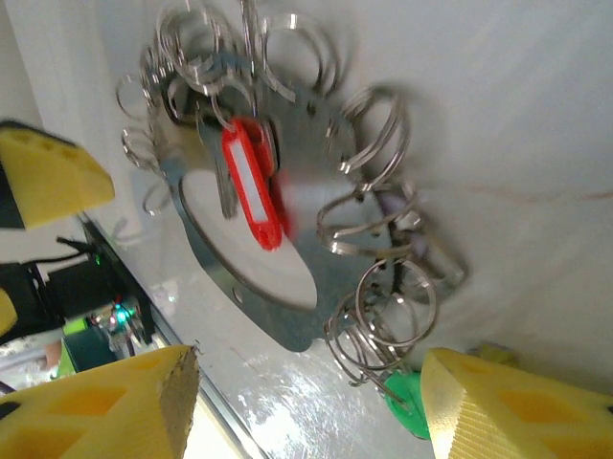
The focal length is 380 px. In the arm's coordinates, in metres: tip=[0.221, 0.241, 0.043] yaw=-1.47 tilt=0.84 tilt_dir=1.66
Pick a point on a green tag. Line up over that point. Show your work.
Green tag: at (407, 402)
Where the gripper would land: (383, 314)
Error right in the picture ≈ 0.011 m
Error up in the picture ≈ -0.026 m
Picture right, in the arm's axes = (cos(yaw), sin(yaw)) = (cos(-1.47), sin(-1.47)) = (0.101, -0.995)
Picture up, in the arm's axes = (-sin(yaw), cos(yaw)) = (0.995, 0.101)
Move = error right × picture right + error up × picture up = 0.011 × (0.101, -0.995) + (-0.026) × (0.995, 0.101) = (-0.025, -0.014) m
Goal = tip + move = (0.221, 0.241) + (-0.025, -0.014) = (0.196, 0.227) m
Length of the move = √((-0.025)² + (-0.014)²) = 0.029 m
Lined up before moving (within 0.02 m)? 0.029 ≥ 0.02, so no
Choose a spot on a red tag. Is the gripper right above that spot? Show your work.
Red tag: at (251, 182)
Where the gripper would land: (383, 314)
Error right in the picture ≈ -0.056 m
Error up in the picture ≈ 0.028 m
Picture right, in the arm's axes = (cos(yaw), sin(yaw)) = (cos(-1.47), sin(-1.47)) = (0.101, -0.995)
Picture up, in the arm's axes = (-sin(yaw), cos(yaw)) = (0.995, 0.101)
Move = error right × picture right + error up × picture up = -0.056 × (0.101, -0.995) + 0.028 × (0.995, 0.101) = (0.022, 0.059) m
Goal = tip + move = (0.221, 0.241) + (0.022, 0.059) = (0.243, 0.300) m
Length of the move = √(0.022² + 0.059²) = 0.063 m
Lined up (within 0.02 m)? 0.063 ≥ 0.02, so no
